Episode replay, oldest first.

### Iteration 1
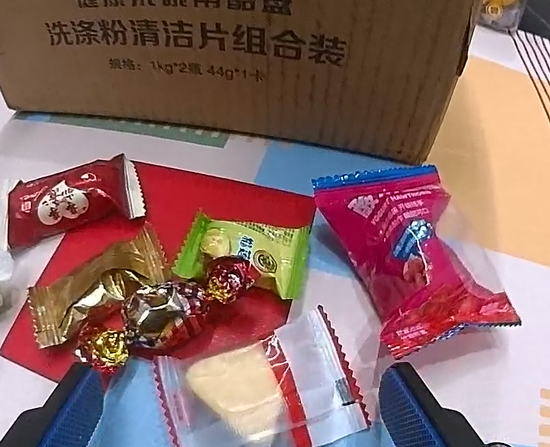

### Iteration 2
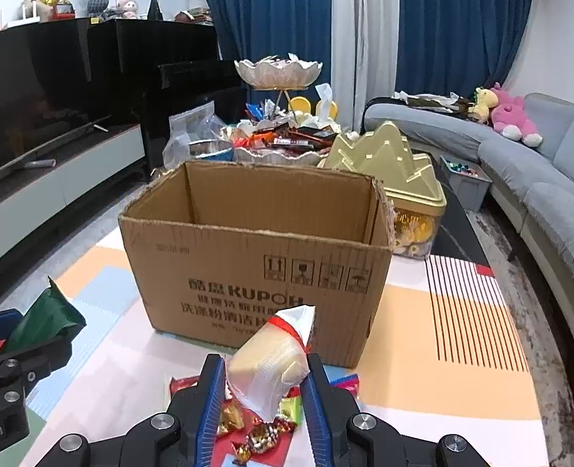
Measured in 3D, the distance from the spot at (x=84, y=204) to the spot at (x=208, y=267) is 1417 millimeters.
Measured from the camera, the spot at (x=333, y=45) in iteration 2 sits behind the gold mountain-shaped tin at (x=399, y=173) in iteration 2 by 1825 millimeters.
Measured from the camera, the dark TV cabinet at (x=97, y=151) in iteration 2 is 1325 millimeters away.
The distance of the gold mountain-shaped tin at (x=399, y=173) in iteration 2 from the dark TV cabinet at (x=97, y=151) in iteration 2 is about 1461 millimeters.
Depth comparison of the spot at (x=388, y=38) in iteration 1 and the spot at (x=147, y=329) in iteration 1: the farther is the spot at (x=388, y=38) in iteration 1.
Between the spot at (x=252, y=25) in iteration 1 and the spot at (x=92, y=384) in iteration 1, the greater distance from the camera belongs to the spot at (x=252, y=25) in iteration 1.
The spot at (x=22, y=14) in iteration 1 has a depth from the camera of 153 millimeters.
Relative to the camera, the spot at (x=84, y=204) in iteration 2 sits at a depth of 1303 millimeters.
